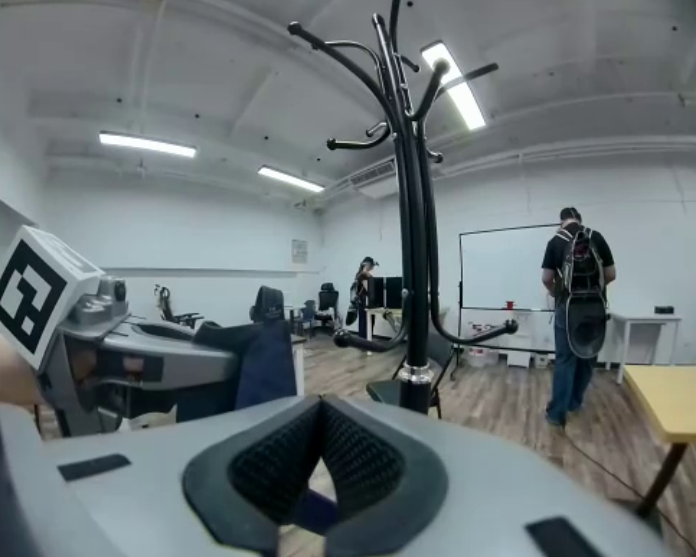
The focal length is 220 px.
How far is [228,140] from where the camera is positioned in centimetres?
277.1

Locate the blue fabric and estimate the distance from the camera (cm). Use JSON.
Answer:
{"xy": [265, 361], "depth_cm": 15.1}

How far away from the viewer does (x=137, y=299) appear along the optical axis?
2.57 meters

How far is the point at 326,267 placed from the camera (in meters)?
5.36

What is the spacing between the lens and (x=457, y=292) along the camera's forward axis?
3253mm

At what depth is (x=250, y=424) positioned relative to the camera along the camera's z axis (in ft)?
0.22

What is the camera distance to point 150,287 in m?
2.75

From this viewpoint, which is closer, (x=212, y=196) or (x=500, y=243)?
(x=500, y=243)

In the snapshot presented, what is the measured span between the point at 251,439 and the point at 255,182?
4748 mm

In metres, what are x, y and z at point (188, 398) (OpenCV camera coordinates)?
(-0.122, 0.093, 0.126)

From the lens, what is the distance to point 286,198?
15.462 feet

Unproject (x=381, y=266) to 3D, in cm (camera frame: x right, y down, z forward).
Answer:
(64.9, -24.1, 426.1)

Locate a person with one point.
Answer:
(567, 377)

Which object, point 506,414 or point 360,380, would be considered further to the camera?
point 360,380

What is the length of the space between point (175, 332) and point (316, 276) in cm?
527.0

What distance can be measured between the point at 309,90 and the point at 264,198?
2668mm

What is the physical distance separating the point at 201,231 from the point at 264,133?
2048 millimetres

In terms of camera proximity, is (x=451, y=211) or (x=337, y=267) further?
(x=337, y=267)

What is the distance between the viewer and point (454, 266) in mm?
3294
